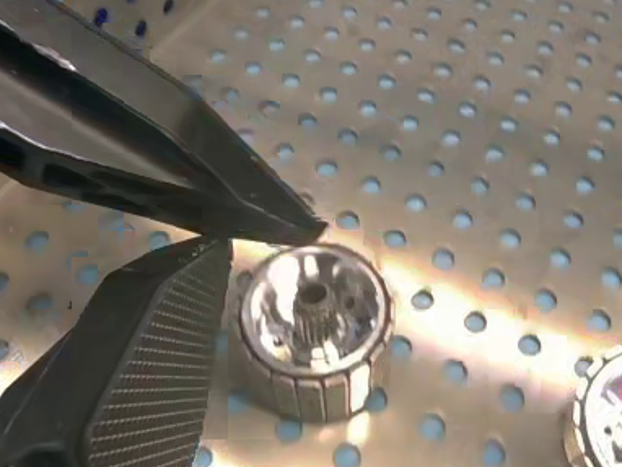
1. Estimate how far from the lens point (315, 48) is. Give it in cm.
roughly 24.7 centimetres
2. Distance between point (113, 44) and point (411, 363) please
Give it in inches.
roughly 4.6 inches
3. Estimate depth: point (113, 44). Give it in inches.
roughly 3.5 inches
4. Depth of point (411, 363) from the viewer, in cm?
roughly 17.3 centimetres
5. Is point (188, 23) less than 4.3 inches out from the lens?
no
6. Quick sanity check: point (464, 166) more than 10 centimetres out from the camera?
yes
